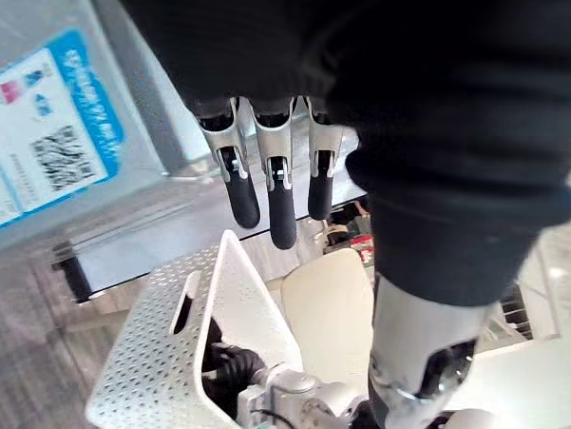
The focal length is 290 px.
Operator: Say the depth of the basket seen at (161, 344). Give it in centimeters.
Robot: 37.5 centimeters.
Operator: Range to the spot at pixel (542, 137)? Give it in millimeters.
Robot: 41 millimeters.
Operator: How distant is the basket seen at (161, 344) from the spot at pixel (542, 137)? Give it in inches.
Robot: 16.9 inches.
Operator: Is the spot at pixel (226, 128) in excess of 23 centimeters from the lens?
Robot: No.
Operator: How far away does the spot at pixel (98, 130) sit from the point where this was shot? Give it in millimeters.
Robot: 135 millimeters.
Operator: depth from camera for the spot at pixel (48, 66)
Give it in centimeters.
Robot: 13.2 centimeters.
